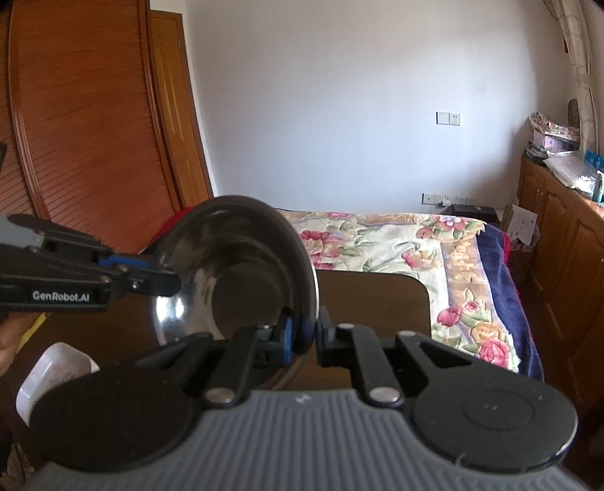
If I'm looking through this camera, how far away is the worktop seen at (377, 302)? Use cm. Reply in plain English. From the viewpoint of this photo, the worktop seen at (377, 302) is 33.8 cm away.
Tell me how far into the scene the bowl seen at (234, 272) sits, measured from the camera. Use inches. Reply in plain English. The bowl seen at (234, 272) appears at a camera distance of 6.9 in.
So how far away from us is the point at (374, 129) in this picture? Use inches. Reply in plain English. The camera is separated from the point at (374, 129) by 69.4 in.
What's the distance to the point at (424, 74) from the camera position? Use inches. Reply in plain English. The point at (424, 74) is at a depth of 56.7 in.
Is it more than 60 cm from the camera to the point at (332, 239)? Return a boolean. True
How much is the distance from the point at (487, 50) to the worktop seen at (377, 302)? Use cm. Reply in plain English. The estimated distance from the worktop seen at (377, 302) to the point at (487, 50) is 193.0 cm.
